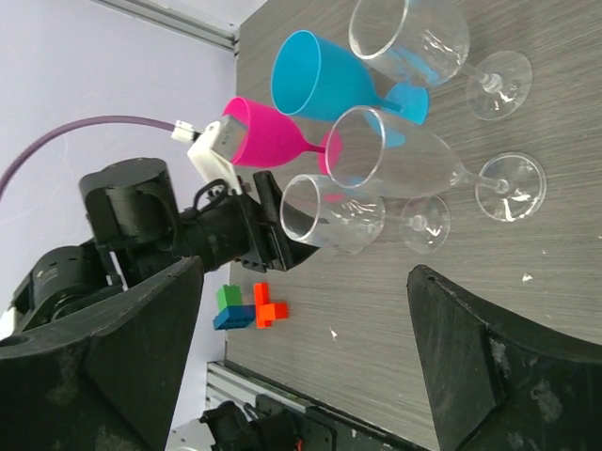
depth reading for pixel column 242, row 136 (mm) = 397
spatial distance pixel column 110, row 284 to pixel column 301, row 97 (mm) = 261
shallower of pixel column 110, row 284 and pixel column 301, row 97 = pixel column 110, row 284
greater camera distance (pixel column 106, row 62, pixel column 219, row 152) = pixel column 106, row 62
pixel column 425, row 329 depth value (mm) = 126
